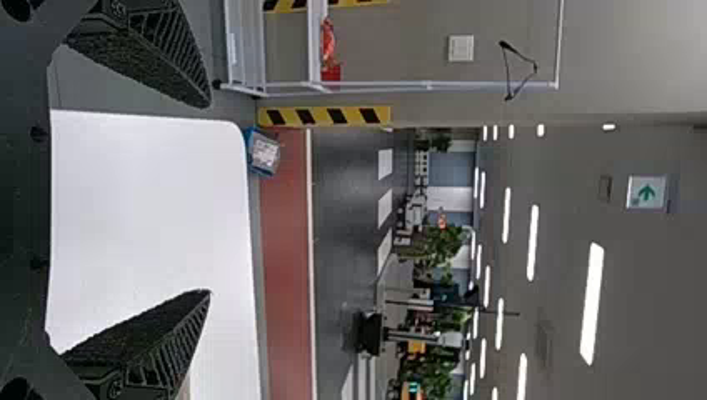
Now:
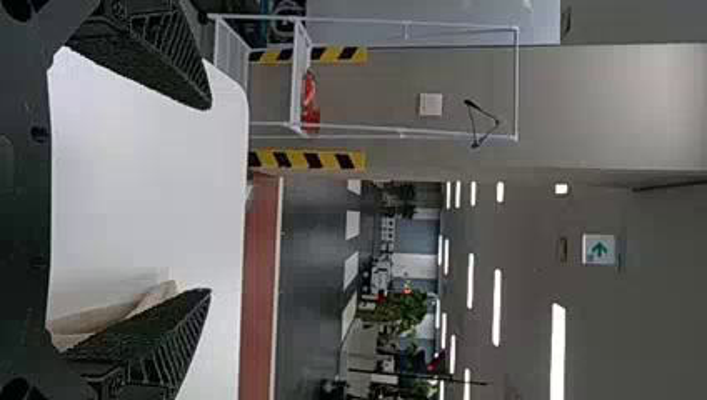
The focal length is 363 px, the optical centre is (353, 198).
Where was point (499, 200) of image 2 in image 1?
[539, 134]
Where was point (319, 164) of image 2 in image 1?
[343, 119]
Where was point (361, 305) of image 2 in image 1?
[396, 241]
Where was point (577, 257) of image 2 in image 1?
[621, 200]
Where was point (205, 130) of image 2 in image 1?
[194, 190]
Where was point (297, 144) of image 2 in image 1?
[320, 99]
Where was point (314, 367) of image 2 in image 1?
[352, 301]
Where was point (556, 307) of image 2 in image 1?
[594, 247]
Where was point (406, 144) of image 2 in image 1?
[434, 95]
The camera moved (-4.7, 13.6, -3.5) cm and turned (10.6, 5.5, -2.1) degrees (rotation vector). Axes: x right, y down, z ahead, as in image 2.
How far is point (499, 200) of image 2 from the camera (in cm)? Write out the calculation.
In image 1: (539, 134)
Lens distortion: small
Corrected for the turn = (539, 134) rotated by (-10.6, -5.5, 2.1) degrees = (496, 209)
Parallax in y = 209 − 200 = 9 px, too small to triangulate
Depth ≈ 635.7 cm
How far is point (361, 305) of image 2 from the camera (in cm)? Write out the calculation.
In image 1: (396, 241)
Lens distortion: small
Corrected for the turn = (396, 241) rotated by (-10.6, -5.5, 2.1) degrees = (359, 312)
Parallax in y = 312 − 305 = 7 px, too small to triangulate
Depth ≈ 914.1 cm
